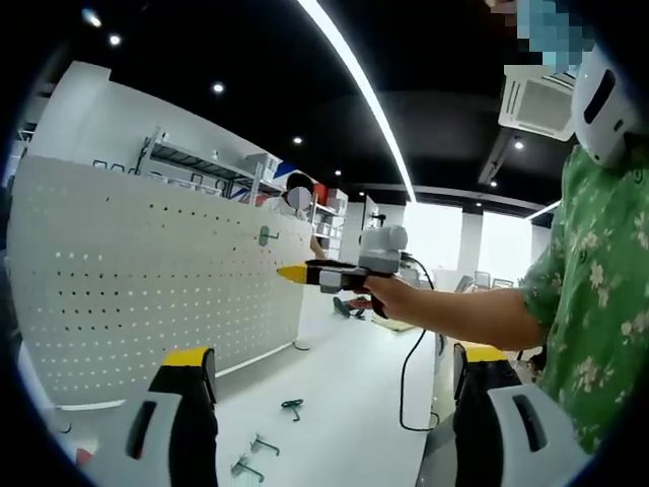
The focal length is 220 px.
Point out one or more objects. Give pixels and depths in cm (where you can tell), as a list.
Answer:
- plate (133, 273)
- hook (267, 236): 46.5 cm
- worktop (345, 396): 38.3 cm

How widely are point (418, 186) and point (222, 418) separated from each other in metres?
5.367

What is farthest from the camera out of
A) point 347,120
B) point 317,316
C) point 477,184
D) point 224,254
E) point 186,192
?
point 477,184

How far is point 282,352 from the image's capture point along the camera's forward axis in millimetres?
543

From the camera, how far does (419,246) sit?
5.380m

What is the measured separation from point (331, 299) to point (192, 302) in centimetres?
98.3

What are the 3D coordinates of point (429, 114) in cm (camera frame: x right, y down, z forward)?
(131.4, -181.1, 224.5)

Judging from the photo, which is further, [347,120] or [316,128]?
[316,128]

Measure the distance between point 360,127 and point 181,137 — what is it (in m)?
2.619

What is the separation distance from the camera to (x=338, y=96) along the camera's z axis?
7.418ft

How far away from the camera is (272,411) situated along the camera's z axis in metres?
0.299

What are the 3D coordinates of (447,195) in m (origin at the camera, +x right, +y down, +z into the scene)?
(3.078, -1.424, 4.971)

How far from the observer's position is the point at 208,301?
34.1 centimetres

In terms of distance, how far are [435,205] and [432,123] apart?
3.259 meters

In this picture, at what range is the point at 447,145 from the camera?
2.898 meters

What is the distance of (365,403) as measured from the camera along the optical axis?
0.362m

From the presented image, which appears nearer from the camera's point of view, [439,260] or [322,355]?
[322,355]

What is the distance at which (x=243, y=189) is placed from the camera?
3.092 m
